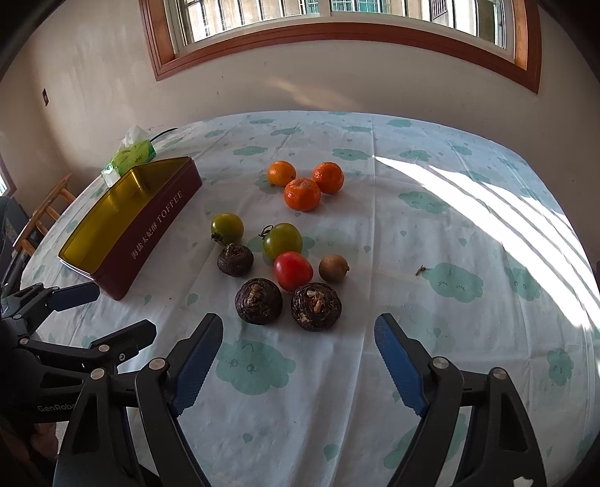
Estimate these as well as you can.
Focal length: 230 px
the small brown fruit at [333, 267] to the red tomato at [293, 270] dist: 3.3 centimeters
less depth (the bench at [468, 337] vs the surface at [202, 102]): the bench at [468, 337]
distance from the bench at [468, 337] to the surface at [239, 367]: 19.5 centimeters
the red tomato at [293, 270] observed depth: 18.4 centimeters
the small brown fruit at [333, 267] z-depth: 19.0 centimeters
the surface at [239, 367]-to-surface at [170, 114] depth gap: 66.8 centimeters
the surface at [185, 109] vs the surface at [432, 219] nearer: the surface at [432, 219]
